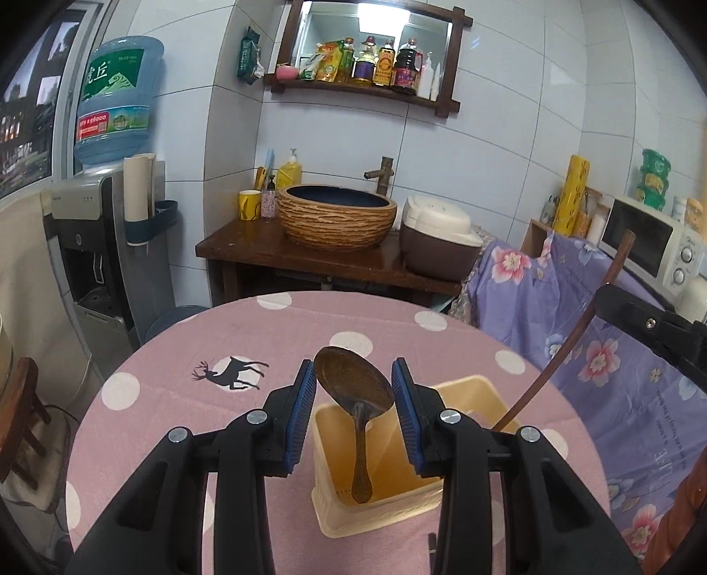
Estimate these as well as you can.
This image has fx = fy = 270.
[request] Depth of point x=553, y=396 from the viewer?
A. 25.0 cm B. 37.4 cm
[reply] B
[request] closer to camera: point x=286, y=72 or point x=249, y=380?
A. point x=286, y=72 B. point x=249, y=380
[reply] B
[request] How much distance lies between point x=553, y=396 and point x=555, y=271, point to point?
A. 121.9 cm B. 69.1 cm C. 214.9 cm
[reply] B
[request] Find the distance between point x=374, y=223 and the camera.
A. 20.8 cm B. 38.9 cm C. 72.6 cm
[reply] C
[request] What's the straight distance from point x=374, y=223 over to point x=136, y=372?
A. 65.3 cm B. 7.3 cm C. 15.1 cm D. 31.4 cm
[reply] A
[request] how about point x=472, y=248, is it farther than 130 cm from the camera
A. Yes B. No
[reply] B
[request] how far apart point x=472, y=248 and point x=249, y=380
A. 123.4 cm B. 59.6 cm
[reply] B
